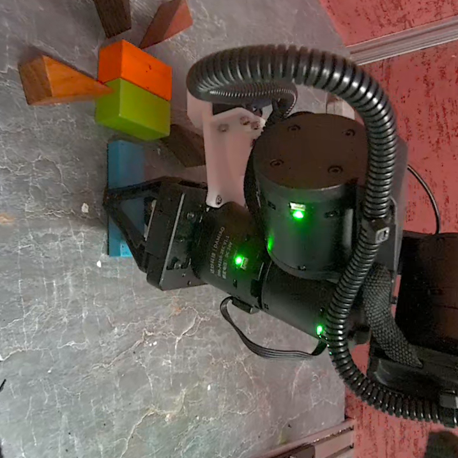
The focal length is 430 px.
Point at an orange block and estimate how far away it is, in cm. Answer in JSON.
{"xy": [131, 64], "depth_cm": 35.0}
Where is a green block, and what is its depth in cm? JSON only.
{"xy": [136, 112], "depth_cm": 35.2}
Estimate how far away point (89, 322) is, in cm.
33.5
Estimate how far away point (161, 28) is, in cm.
39.8
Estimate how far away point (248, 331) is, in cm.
53.4
